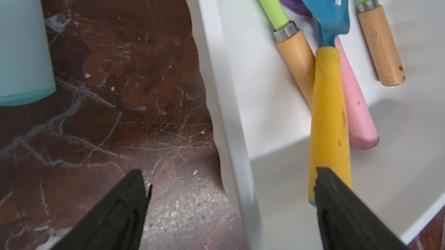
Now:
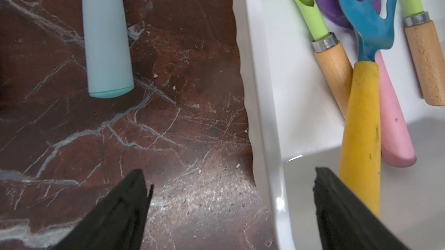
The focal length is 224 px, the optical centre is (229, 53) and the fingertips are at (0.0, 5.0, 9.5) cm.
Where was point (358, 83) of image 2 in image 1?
[322, 70]
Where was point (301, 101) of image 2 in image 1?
[266, 95]
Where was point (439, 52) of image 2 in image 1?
[389, 35]
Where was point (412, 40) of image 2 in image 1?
[365, 25]
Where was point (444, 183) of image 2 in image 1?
[405, 159]
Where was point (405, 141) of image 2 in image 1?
[368, 123]
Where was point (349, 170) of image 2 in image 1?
[320, 159]
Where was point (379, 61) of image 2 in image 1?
[338, 46]
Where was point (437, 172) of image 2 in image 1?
[398, 149]
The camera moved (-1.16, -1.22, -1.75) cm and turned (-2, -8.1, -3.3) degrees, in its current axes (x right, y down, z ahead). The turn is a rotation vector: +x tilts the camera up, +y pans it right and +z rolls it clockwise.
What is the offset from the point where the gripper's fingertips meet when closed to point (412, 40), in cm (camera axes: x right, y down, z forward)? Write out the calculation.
Same point in image 1: (365, 25)
Lens distortion: small, but non-square pixels can throw off triangulation
Estimated depth ≈ 22.4 cm
Right of the camera = (x - centre x) * depth / focal length = (412 - 229) * 22.4 / 224 = 18.3 cm
Down from the camera = (y - centre y) * depth / focal length = (40 - 53) * 22.4 / 224 = -1.3 cm
From the fingertips = (right, down, depth) - fingertips = (18.3, -1.3, 22.4) - (0.0, 5.0, 9.5) = (18.3, -6.3, 12.9) cm
Between the fingers? no
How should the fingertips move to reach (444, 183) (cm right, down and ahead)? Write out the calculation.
Same point in image 1: (405, 159)
Lens distortion: small
Without the rotation = (405, 159) rotated by (2, 8.1, 3.3) degrees = (452, 175)
Parallax in x = 452 - 444 = 8 px, too small to triangulate
Estimated depth ≈ 19.1 cm
Right of the camera ≈ 18.4 cm
Down from the camera ≈ 10.5 cm
From the fingertips = (right, down, depth) - fingertips = (18.4, 10.5, 19.1) - (0.0, 5.0, 9.5) = (18.4, 5.5, 9.6) cm
Between the fingers? no
